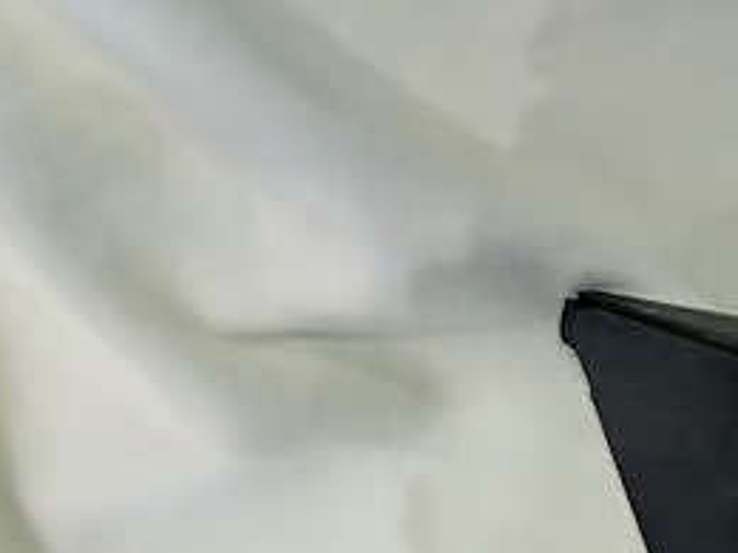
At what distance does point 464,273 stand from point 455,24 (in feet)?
0.10

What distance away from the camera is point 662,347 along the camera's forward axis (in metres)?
0.08

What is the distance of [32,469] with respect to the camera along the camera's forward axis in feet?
0.47

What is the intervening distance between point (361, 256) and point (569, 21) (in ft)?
0.12

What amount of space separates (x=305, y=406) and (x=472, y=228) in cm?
3.3

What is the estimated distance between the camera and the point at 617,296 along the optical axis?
105 mm

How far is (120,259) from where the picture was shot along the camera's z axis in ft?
0.42

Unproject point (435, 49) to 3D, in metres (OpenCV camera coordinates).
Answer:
(0.008, -0.028, 0.112)

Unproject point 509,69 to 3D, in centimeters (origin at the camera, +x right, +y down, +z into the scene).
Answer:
(1.6, -2.5, 11.0)

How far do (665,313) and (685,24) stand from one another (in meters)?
0.04

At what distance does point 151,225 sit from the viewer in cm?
12.5

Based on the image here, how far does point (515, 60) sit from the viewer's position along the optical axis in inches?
4.34

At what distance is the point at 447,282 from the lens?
0.359 feet

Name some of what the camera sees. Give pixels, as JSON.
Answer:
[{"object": "T-shirt", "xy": [242, 15]}]

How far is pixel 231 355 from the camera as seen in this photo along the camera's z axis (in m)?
0.12
